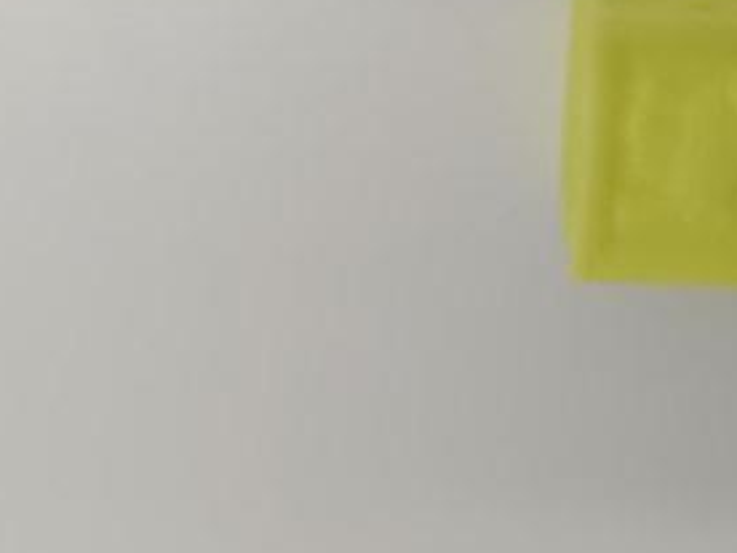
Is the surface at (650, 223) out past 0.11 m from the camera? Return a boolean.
true
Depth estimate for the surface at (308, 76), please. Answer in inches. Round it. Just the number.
12
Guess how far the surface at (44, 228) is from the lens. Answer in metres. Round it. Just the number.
0.32
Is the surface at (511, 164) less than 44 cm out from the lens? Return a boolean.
true
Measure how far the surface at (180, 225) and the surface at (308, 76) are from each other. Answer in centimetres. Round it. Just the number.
5
